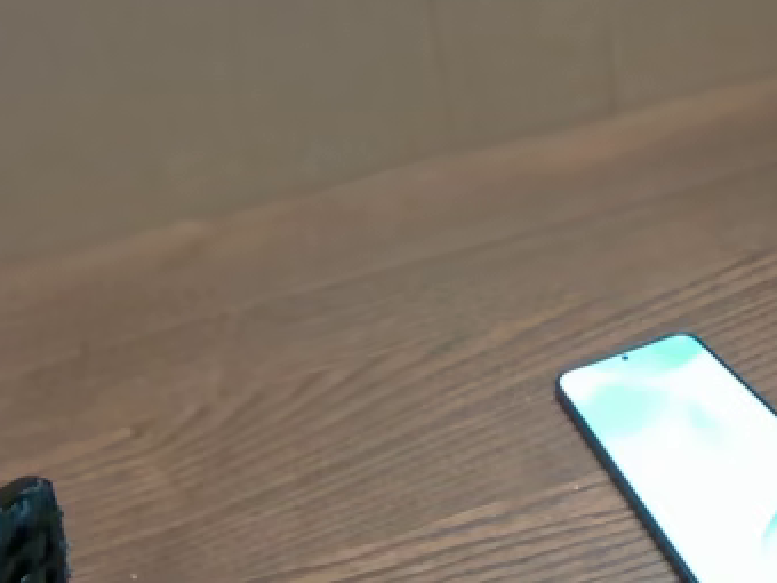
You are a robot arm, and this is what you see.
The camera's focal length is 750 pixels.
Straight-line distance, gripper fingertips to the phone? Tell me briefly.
0.234 m in a straight line.

